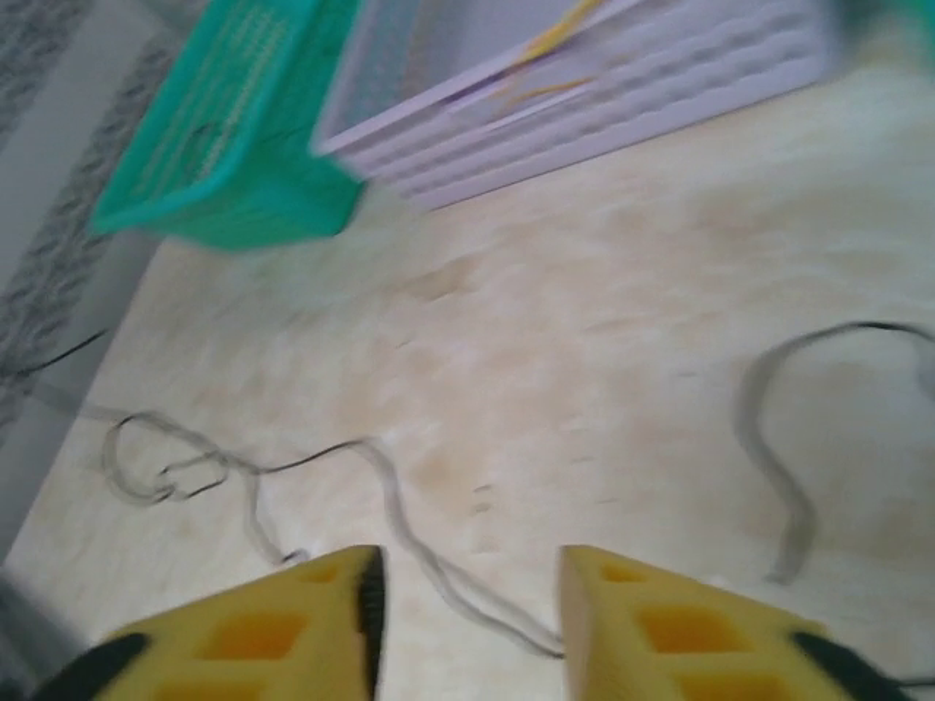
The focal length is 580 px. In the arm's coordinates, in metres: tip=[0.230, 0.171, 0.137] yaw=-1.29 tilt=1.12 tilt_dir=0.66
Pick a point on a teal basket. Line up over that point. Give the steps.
Teal basket: at (219, 171)
Where the gripper would land: (714, 630)
Error right in the image ≈ -0.195 m
Error up in the image ≈ 0.246 m
Image right, in the arm's axes = (cos(yaw), sin(yaw)) = (cos(-1.29), sin(-1.29)) = (0.277, -0.961)
Image up, in the arm's axes = (-sin(yaw), cos(yaw)) = (0.961, 0.277)
Move = error right × image right + error up × image up = -0.195 × (0.277, -0.961) + 0.246 × (0.961, 0.277) = (0.182, 0.256) m
New position = tip + move = (0.230, 0.171) + (0.182, 0.256) = (0.412, 0.427) m
Length of the move = √(0.182² + 0.256²) = 0.314 m
Lined up already (within 0.02 m)? 0.314 ≥ 0.02, so no
